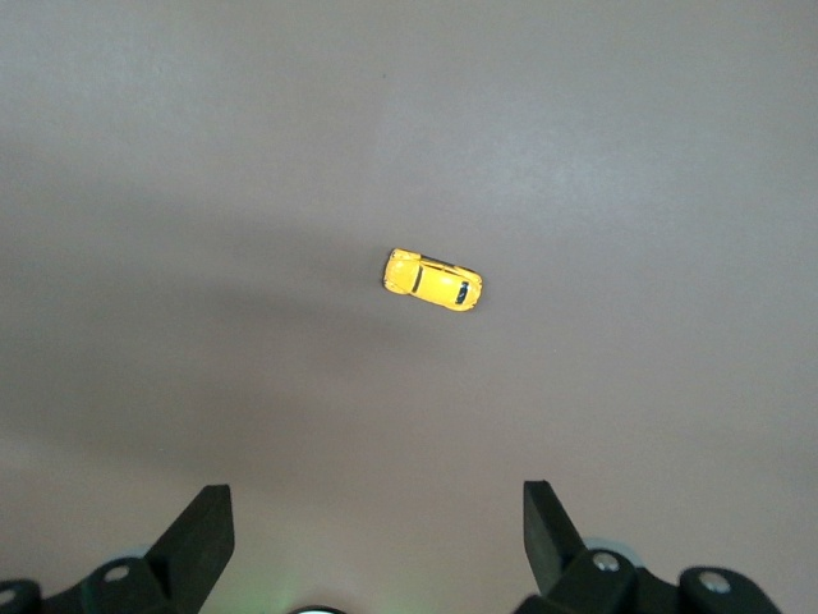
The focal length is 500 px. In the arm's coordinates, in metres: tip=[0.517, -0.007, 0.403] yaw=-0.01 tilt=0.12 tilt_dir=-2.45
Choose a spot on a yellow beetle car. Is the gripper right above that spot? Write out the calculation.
Yellow beetle car: pixel (444, 284)
Spot straight below the gripper: (430, 298)
Gap right in the picture ≈ 0.014 m
Gap up in the picture ≈ 0.015 m
Picture right, in the arm's axes = (cos(yaw), sin(yaw)) = (cos(-0.01), sin(-0.01)) = (1.000, -0.010)
Picture up, in the arm's axes = (-sin(yaw), cos(yaw)) = (0.010, 1.000)
Move = gap right · picture right + gap up · picture up = 0.014 · (1.000, -0.010) + 0.015 · (0.010, 1.000) = (0.014, 0.015) m
Target = tip + move = (0.517, -0.007) + (0.014, 0.015) = (0.531, 0.008) m
Distance to move = √(0.014² + 0.015²) = 0.021 m
Lined up (within 0.02 m)? 0.021 ≥ 0.02, so no
